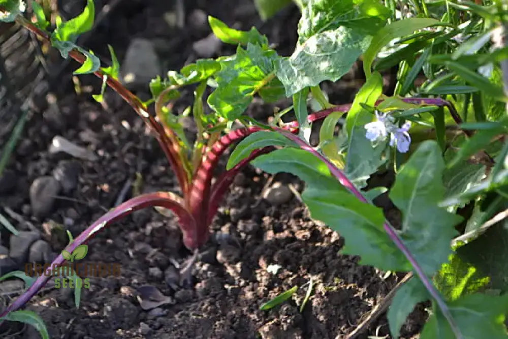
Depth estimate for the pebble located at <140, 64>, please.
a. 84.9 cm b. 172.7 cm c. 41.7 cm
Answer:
a. 84.9 cm
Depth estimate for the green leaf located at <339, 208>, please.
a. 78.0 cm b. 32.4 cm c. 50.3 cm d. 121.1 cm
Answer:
c. 50.3 cm
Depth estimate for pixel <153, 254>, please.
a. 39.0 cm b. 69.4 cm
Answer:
b. 69.4 cm
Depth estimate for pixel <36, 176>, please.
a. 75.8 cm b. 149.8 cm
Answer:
a. 75.8 cm
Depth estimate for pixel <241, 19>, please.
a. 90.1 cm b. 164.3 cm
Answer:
a. 90.1 cm
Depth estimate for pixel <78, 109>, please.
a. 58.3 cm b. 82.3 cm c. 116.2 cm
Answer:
b. 82.3 cm
